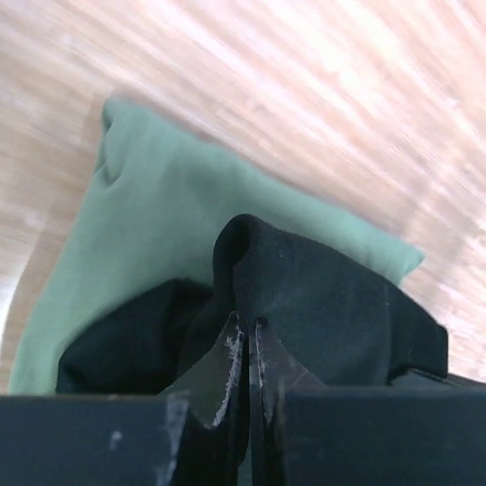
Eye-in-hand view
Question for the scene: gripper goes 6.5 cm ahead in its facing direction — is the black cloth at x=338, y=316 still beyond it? no
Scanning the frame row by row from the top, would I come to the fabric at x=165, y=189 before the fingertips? Yes.
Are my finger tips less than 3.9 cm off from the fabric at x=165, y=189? no
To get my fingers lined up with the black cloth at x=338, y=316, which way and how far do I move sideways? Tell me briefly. Looks like 4.2 cm right.
